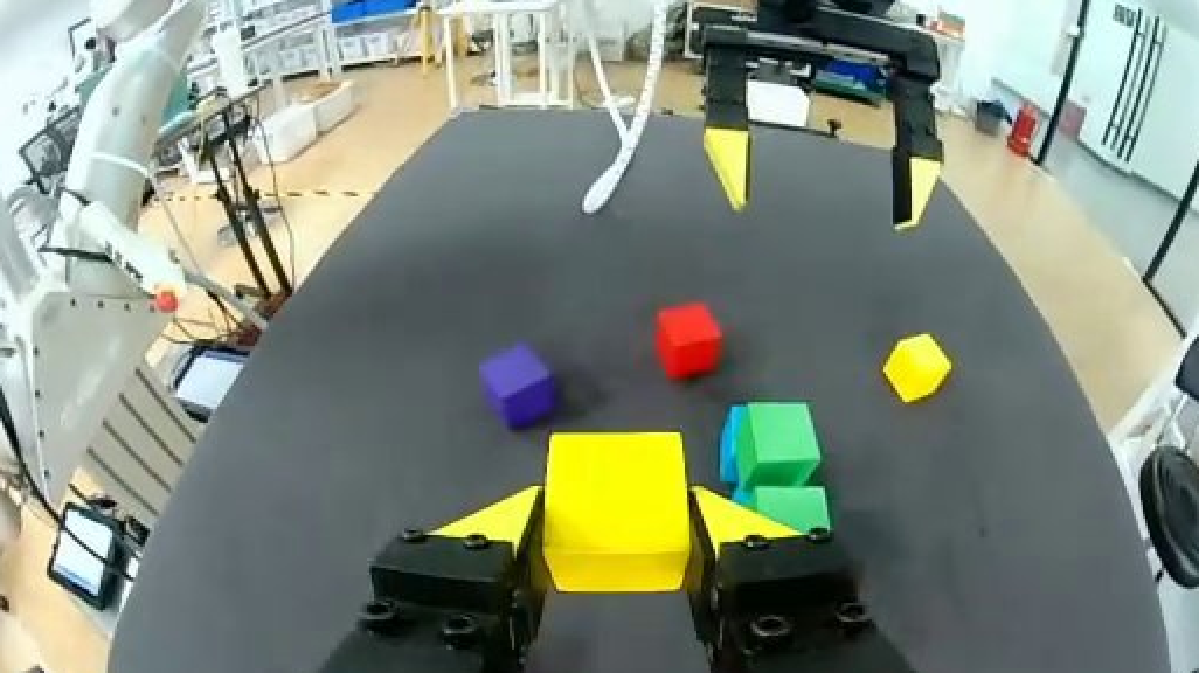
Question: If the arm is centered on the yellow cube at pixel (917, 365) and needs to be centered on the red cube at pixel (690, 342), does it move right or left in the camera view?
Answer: left

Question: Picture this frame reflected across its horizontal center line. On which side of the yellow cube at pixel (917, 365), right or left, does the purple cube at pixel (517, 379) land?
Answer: left

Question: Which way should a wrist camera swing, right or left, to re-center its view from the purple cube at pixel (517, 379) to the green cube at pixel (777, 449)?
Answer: right

